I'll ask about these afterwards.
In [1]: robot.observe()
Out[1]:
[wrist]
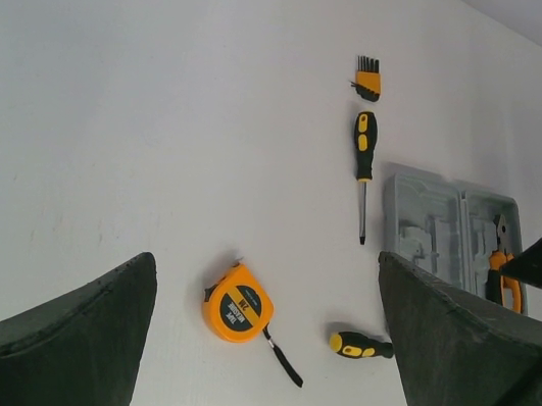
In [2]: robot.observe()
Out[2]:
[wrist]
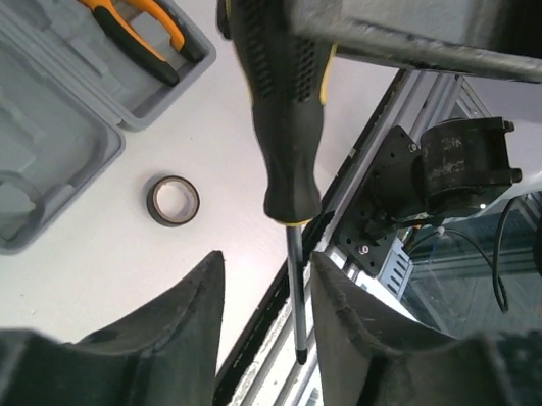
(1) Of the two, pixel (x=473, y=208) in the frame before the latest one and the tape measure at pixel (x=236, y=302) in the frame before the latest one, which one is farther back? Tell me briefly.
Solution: The more distant is pixel (x=473, y=208) in the frame before the latest one.
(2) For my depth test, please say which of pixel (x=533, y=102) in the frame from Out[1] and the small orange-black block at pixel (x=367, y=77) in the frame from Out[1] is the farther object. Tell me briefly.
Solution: Pixel (x=533, y=102) in the frame from Out[1], by depth.
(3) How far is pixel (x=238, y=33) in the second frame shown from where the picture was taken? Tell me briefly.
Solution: Roughly 3.4 inches.
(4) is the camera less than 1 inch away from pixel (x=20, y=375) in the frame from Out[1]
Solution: No
